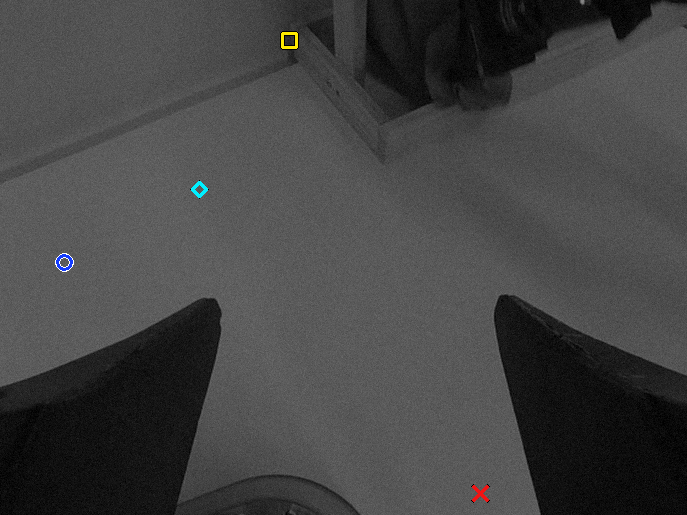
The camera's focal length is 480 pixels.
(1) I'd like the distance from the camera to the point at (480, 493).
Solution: About 378 millimeters
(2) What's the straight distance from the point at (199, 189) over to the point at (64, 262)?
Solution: About 156 millimeters
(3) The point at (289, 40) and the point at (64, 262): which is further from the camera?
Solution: The point at (289, 40)
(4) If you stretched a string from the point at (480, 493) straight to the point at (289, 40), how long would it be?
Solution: About 603 millimeters
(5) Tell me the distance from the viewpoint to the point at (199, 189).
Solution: About 544 millimeters
